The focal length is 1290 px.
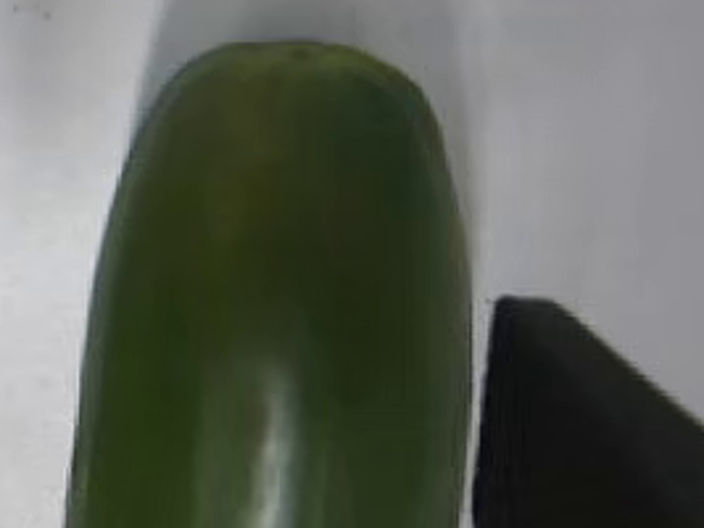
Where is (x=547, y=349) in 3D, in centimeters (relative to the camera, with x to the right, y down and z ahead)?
(1.6, 0.7, 10.9)

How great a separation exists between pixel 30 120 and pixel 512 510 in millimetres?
91

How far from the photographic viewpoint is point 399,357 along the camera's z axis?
143mm

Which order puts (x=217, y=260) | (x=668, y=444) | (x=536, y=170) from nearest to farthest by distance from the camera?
(x=668, y=444) → (x=217, y=260) → (x=536, y=170)

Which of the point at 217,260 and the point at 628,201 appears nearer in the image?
the point at 217,260

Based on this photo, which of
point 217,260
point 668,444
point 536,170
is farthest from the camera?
point 536,170

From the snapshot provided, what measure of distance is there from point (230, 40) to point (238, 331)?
1.96 inches

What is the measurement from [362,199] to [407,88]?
0.026 metres

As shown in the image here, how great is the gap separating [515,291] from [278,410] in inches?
2.32

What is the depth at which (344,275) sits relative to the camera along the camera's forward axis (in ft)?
0.456

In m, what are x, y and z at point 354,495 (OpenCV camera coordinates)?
(0.000, 0.024, 0.140)

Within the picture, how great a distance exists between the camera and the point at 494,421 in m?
0.117

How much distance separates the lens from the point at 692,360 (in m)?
0.191

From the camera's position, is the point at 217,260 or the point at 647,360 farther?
the point at 647,360

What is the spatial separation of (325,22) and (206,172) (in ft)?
0.125

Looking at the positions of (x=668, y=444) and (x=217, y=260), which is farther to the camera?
(x=217, y=260)

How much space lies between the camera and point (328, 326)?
0.451 feet

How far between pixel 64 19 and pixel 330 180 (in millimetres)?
50

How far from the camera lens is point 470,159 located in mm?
178

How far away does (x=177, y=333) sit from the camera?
5.44 inches

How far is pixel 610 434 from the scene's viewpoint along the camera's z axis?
0.319 feet

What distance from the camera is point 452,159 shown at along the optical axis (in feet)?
0.583

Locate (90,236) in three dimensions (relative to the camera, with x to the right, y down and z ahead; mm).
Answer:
(-36, -4, 179)
